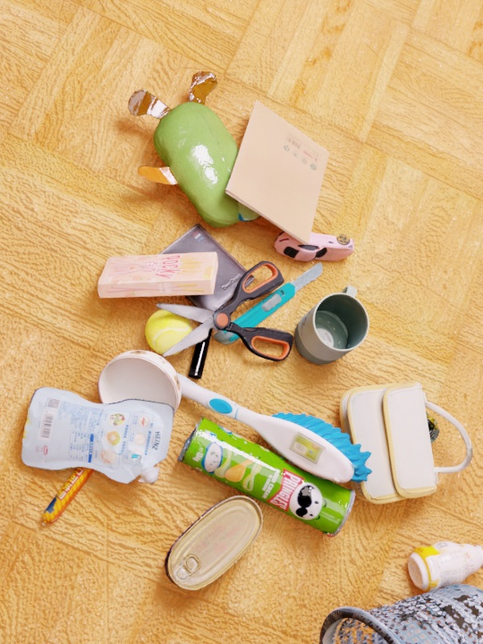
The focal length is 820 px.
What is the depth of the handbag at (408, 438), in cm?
115.3
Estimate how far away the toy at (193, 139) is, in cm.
121.4
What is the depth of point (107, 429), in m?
1.057
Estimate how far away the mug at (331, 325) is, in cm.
117.9
